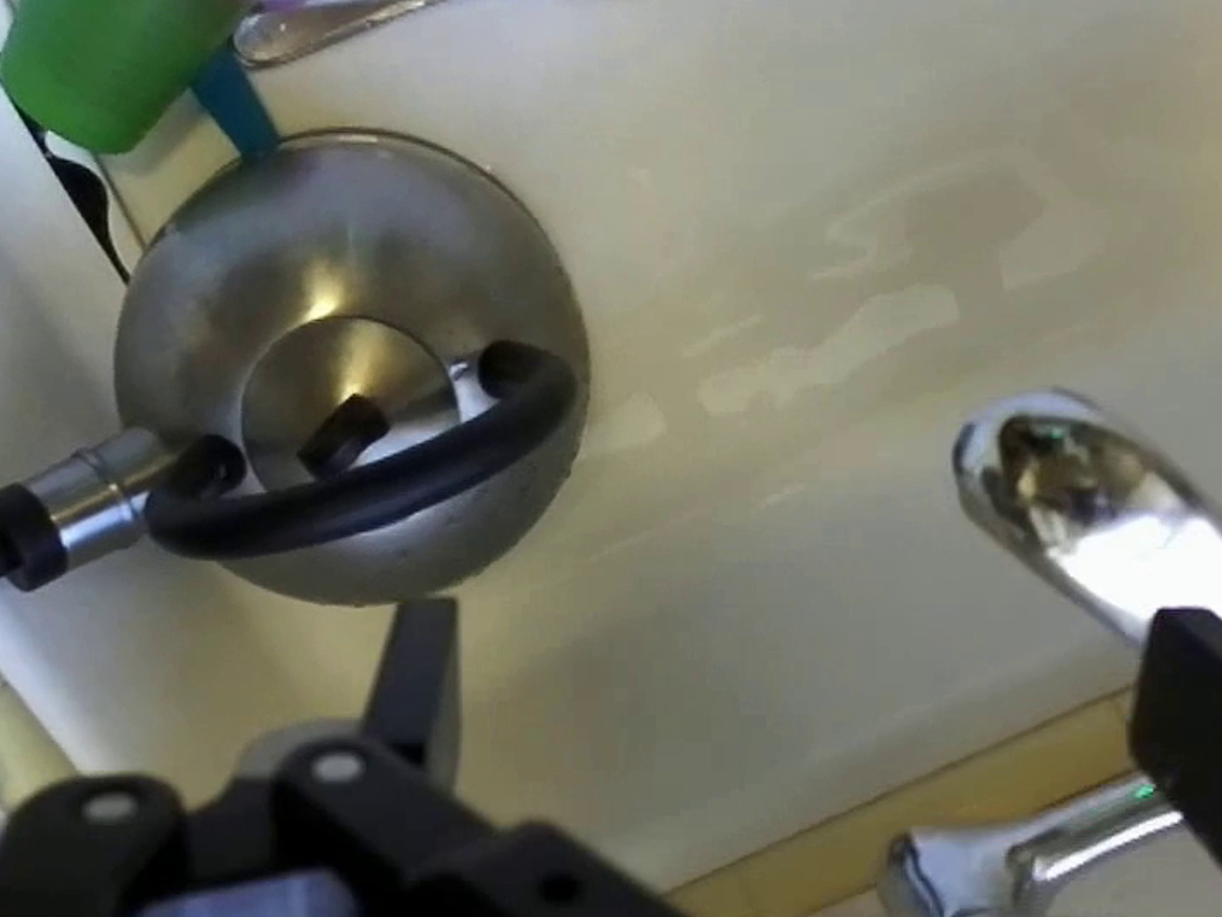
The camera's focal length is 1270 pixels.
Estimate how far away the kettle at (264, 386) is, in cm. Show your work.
Actual span ≈ 16.0 cm
Edges: (257, 583), (273, 152)
Span in the image = √((273 − 257)² + (583 − 152)²) = 431 px
Depth = focal length × actual span ÷ span in the image = 1270 × 16.0 ÷ 431 = 47.1 cm
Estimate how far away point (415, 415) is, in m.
0.433
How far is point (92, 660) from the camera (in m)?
0.475
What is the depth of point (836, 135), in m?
0.545
